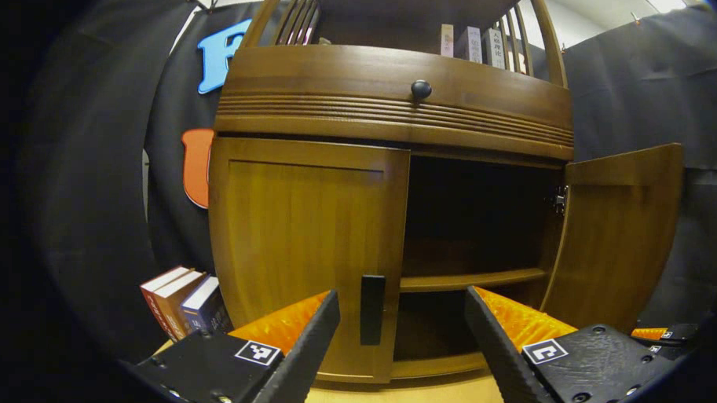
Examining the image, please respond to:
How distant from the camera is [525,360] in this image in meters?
0.056

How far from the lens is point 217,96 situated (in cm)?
62.8

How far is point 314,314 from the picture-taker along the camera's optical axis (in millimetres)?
117

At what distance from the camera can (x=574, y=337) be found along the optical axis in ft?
0.176

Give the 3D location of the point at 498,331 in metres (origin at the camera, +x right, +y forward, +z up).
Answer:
(0.054, 0.081, -0.065)

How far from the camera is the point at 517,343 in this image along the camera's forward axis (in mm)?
69

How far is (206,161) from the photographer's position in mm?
654

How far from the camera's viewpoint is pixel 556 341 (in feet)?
0.185

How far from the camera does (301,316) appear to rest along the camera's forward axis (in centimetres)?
11.4

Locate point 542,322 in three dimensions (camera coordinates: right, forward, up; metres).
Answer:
(0.077, 0.077, -0.065)

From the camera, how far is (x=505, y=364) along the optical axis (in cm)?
6.3
